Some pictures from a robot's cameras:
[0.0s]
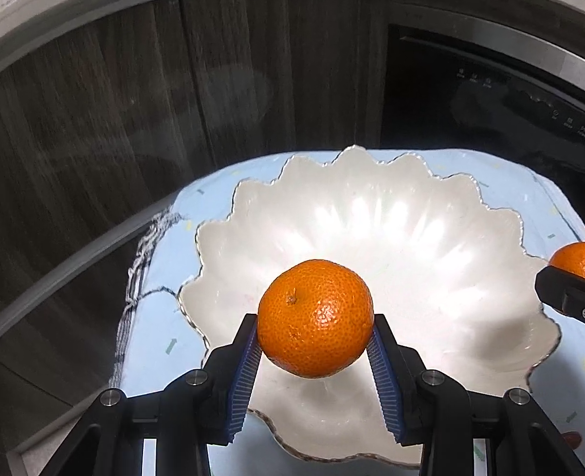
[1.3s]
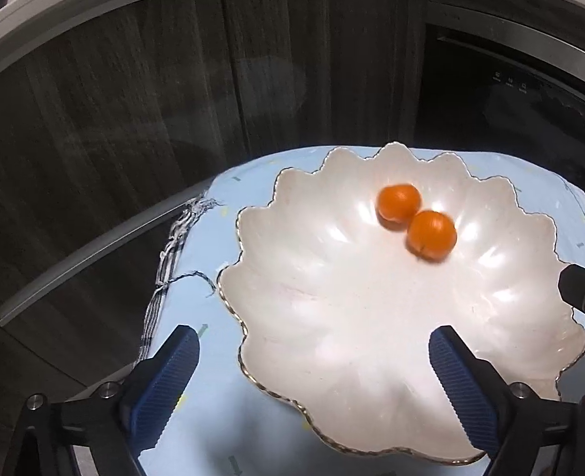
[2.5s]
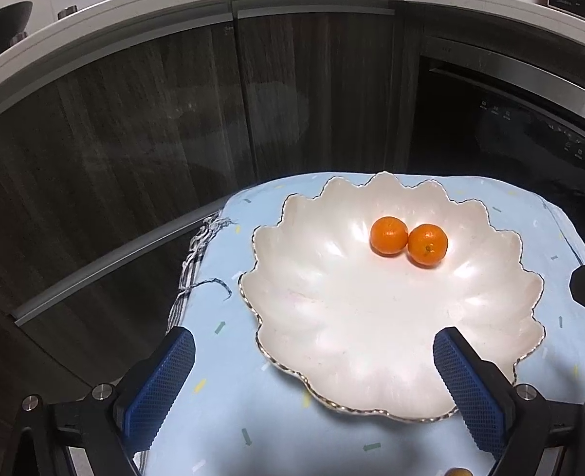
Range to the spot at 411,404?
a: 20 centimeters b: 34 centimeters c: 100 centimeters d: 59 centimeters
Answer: a
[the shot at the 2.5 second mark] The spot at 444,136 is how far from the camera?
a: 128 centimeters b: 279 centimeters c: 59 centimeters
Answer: c
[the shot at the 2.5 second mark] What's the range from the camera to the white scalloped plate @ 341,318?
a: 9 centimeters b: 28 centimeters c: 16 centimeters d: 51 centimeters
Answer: b
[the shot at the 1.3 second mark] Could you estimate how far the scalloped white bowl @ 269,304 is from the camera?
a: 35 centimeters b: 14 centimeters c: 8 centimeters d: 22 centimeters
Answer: d
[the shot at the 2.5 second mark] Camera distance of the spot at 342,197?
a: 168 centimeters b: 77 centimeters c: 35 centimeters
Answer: c
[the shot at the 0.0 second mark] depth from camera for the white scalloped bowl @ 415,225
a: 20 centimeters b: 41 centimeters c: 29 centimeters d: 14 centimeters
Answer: c
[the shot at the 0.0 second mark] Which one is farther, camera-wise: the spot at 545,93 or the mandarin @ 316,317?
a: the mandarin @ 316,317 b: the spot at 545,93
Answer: b
